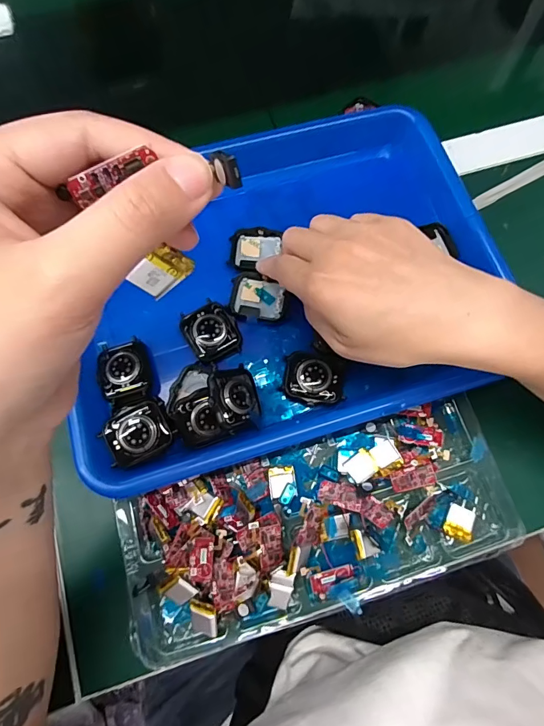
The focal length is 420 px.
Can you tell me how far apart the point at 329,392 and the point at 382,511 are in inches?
3.48

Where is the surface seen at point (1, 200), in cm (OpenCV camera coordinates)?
(-7.5, -4.5, 11.5)

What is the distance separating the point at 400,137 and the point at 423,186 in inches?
2.02

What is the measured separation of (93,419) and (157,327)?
8.5 cm

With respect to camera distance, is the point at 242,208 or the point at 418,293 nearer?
the point at 418,293

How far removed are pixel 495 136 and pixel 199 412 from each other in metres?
0.45

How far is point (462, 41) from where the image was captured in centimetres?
98.2

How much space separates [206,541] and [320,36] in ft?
3.94

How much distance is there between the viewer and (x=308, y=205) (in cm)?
35.8

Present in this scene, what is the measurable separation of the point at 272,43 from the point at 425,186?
94.3cm

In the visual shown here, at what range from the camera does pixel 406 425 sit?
11.98 inches

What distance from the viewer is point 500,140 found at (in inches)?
17.87

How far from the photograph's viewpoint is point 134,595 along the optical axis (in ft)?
0.86

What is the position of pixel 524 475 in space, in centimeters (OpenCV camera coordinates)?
(19.2, 8.5, 31.5)

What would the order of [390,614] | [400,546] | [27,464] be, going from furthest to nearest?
1. [390,614]
2. [400,546]
3. [27,464]

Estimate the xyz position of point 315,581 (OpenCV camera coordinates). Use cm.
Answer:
(2.9, 14.4, 27.4)

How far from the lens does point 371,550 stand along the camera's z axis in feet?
0.93

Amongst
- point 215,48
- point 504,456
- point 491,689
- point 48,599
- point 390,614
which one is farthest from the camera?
point 215,48

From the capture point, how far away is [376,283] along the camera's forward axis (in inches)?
8.74

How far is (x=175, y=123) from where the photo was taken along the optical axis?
41.26 inches

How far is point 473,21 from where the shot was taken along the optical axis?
0.95 meters

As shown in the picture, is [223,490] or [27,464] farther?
[223,490]
